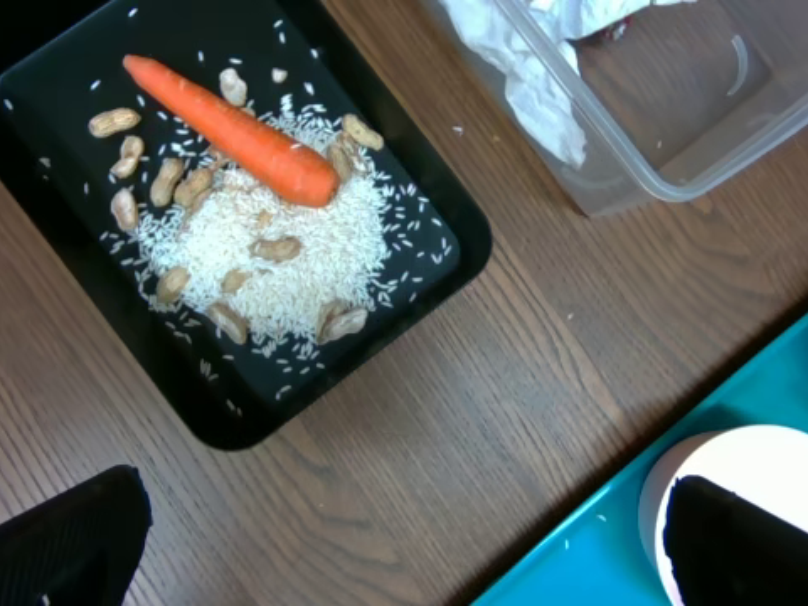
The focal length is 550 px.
- How far is the white napkin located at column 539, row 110 displaced vertically from the end effector's aim, in the end effector frame? Answer in inches.
- 1.3 inches up
- Does reaching the carrot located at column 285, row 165 mean moving the hand left or right?
- left
- Tell me whether the jaws would still fall short of the carrot once pushed 4 inches along their axis. True or false?
- true
- What lateral correction lines the TCP up with the white napkin? Answer in inches.
- 3.0 inches to the right
- Give the up/down error between the gripper's forward axis and the carrot, measured in the wrist camera view. Answer in inches.
- 0.4 inches up
